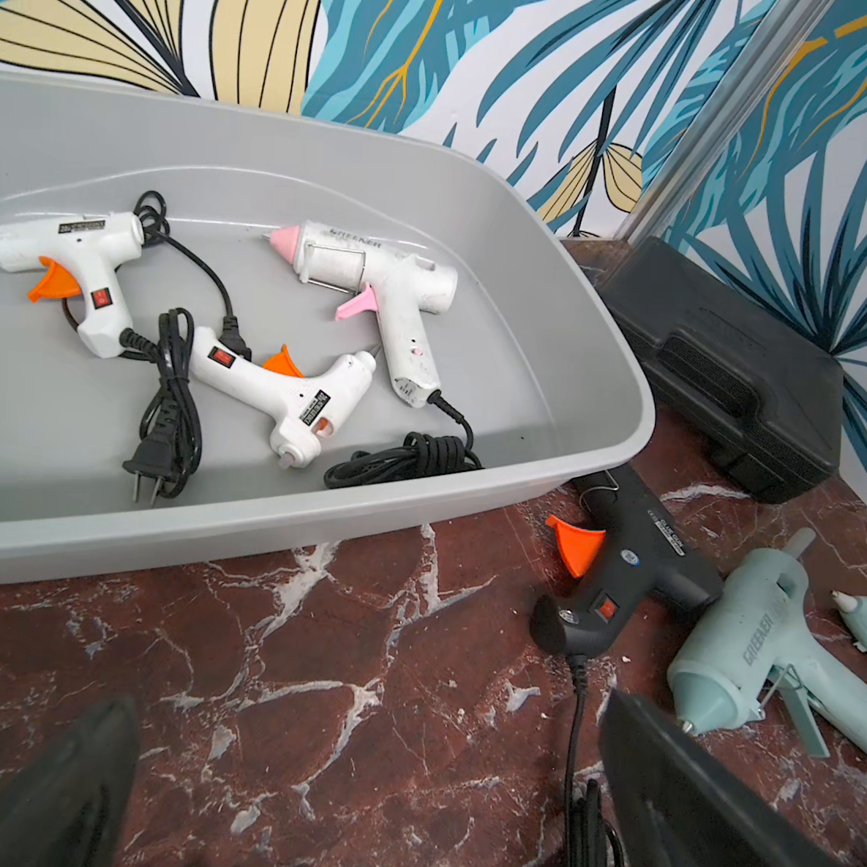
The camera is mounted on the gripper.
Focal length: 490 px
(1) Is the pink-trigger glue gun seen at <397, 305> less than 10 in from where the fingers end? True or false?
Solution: false
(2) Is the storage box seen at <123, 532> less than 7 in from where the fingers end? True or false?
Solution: true
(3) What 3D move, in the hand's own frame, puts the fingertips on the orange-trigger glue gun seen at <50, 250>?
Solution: 8.1 in left, 1.8 in up, 10.7 in forward
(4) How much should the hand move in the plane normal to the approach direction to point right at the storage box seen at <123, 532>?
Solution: 3.6 in left, 0.9 in down
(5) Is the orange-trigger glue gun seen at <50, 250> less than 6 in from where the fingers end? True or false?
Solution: false
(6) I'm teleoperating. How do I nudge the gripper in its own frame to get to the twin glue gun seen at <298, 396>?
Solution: 1.8 in left, 1.4 in down, 9.3 in forward
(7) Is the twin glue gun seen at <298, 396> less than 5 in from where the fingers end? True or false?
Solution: false
